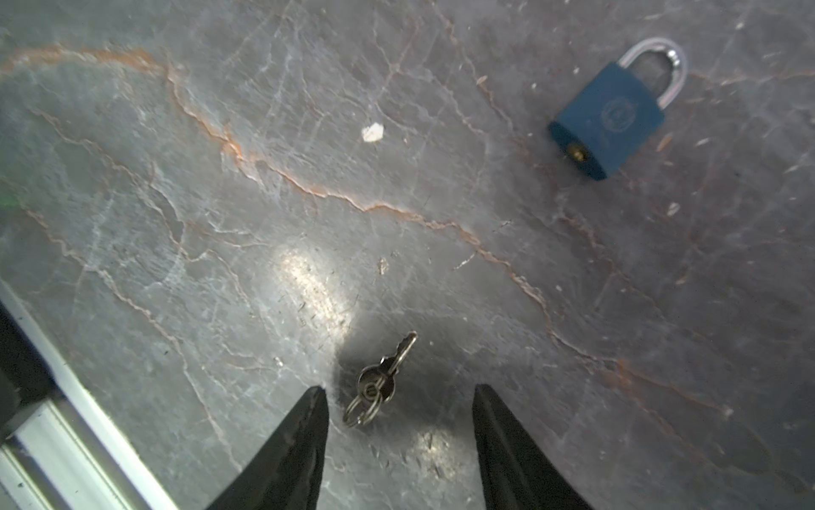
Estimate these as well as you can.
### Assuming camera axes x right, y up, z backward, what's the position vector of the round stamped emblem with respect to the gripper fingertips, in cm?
(6.8, 8.7, 0.6)

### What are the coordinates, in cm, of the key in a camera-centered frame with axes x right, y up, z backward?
(-0.7, -4.8, -10.7)

